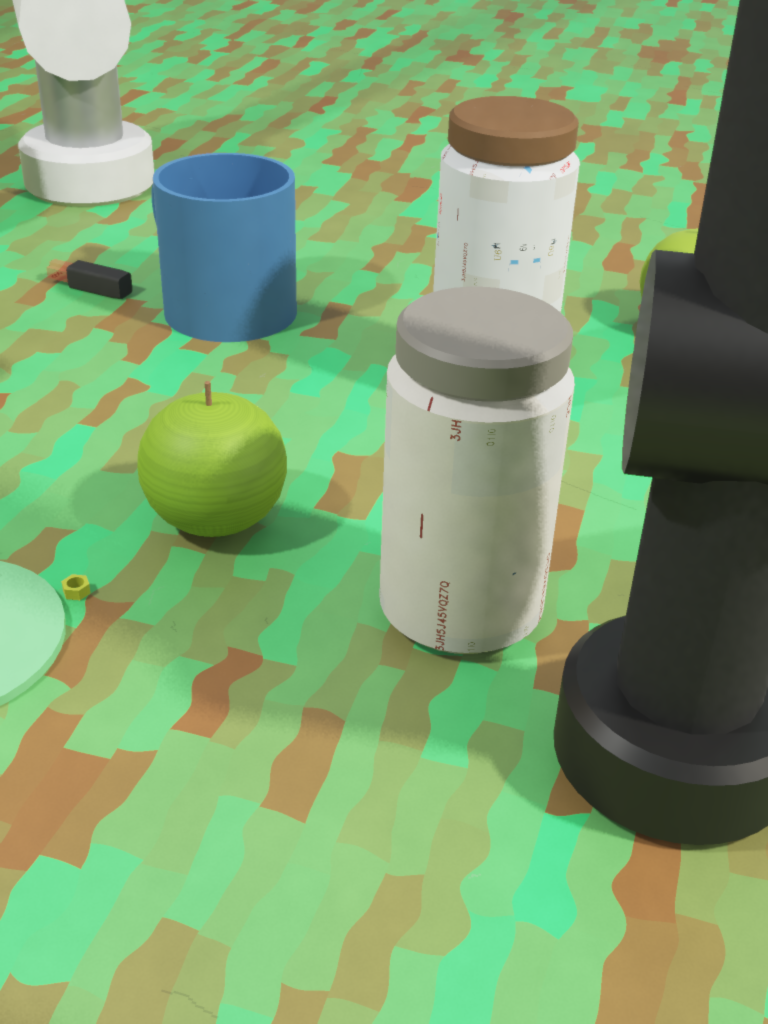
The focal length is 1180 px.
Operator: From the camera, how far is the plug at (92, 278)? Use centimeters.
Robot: 68.2 centimetres
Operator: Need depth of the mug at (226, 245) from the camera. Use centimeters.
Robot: 61.3 centimetres
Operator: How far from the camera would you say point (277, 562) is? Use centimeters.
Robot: 48.6 centimetres
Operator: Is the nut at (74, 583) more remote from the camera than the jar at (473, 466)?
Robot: yes
